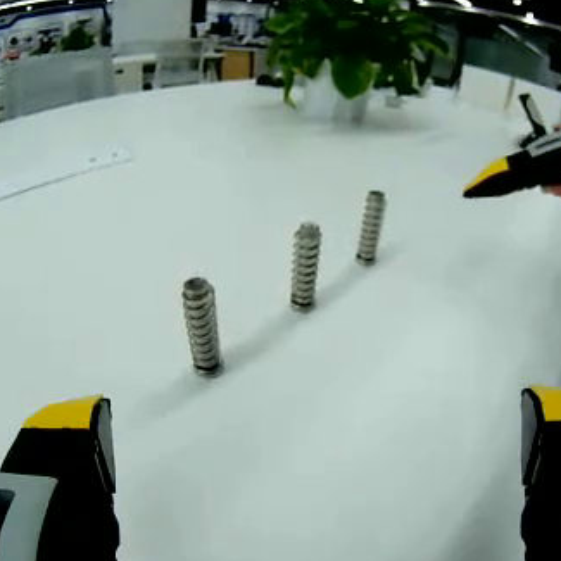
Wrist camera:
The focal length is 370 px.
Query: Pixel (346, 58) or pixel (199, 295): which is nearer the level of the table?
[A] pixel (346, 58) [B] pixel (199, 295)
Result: B
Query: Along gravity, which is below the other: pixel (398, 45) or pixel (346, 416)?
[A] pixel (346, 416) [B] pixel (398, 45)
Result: A
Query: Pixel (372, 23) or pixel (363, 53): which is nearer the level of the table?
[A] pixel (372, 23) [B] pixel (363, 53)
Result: B
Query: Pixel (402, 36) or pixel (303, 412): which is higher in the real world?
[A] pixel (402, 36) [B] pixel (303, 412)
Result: A
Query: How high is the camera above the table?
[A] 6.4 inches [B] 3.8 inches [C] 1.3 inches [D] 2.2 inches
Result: A
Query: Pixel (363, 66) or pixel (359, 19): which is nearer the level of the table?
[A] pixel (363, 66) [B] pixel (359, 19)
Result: A
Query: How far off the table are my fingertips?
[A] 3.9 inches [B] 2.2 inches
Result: B
